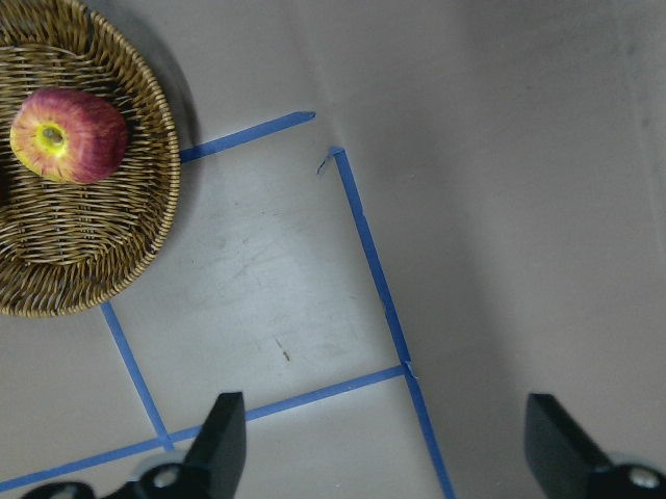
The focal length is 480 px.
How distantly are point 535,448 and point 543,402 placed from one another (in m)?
0.014

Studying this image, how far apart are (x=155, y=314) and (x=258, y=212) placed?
0.127 m

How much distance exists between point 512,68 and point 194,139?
257mm

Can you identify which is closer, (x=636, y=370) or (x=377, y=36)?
(x=377, y=36)

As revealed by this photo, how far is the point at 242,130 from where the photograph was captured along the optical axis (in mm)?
384

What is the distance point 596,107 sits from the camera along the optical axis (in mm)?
382

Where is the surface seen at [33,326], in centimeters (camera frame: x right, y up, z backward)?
(-26.2, -6.6, -41.7)

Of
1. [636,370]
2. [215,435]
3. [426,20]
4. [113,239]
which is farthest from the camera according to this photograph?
[636,370]

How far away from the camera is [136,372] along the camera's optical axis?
0.426 m

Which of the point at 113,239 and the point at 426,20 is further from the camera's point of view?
the point at 113,239

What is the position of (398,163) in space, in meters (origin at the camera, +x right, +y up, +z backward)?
(0.050, 0.071, -0.390)

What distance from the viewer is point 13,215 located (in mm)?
394

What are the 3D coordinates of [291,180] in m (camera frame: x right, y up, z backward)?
(-0.036, 0.058, -0.392)

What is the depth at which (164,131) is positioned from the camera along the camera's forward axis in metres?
0.355

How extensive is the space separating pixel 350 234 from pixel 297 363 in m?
0.124

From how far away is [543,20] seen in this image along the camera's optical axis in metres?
0.369

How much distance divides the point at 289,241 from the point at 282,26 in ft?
0.550

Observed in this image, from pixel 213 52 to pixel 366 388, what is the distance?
1.006 feet

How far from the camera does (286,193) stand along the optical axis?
1.294ft

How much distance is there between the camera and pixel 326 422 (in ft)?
1.428

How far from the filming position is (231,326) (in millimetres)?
417

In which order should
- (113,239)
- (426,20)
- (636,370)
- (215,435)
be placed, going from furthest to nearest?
(636,370)
(113,239)
(426,20)
(215,435)
